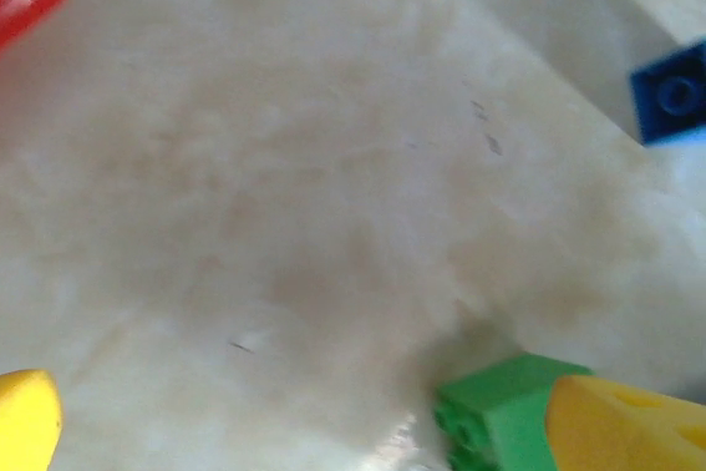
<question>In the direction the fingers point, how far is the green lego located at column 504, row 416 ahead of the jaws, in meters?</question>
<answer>Approx. 0.033 m</answer>
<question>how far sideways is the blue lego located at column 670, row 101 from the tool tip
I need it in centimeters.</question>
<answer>Right by 14.1 cm</answer>
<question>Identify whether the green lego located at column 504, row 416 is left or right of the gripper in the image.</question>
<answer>Right</answer>
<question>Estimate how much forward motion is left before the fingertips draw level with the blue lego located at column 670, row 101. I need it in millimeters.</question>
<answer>Approx. 119 mm</answer>
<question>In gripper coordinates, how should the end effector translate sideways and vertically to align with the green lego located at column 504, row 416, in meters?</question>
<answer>Right by 0.058 m and down by 0.041 m</answer>
